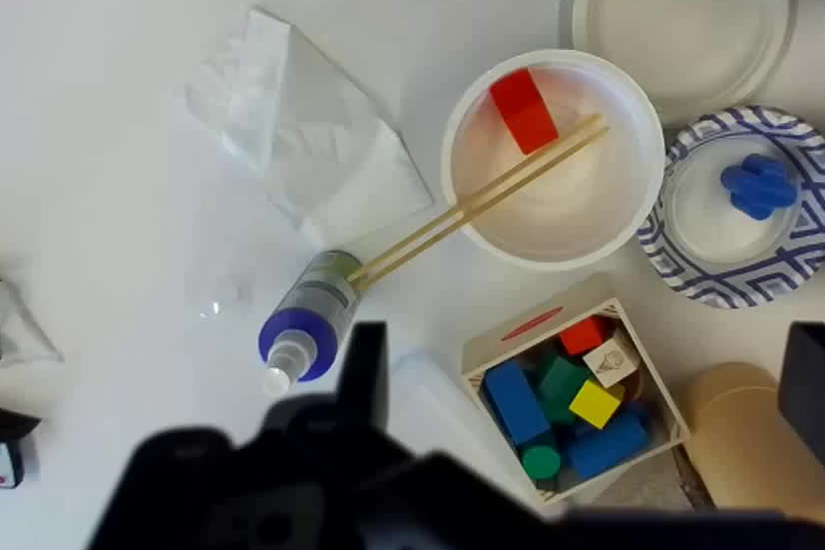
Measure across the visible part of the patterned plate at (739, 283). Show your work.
True span ≈ 15.0 cm
Edge pixels: (712, 305), (782, 110)
Span in the image = √((782 - 712)² + (305 - 110)²) = 207 px
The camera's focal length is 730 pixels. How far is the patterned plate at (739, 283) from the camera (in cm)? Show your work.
Depth = focal length · true span / span in the image = 730 · 15.0 / 207 = 52.9 cm
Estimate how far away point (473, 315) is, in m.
0.61
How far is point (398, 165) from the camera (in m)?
0.57
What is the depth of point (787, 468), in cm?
47.7
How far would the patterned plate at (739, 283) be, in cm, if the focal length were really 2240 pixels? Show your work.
Depth = focal length · true span / span in the image = 2240 · 15.0 / 207 = 162.3 cm
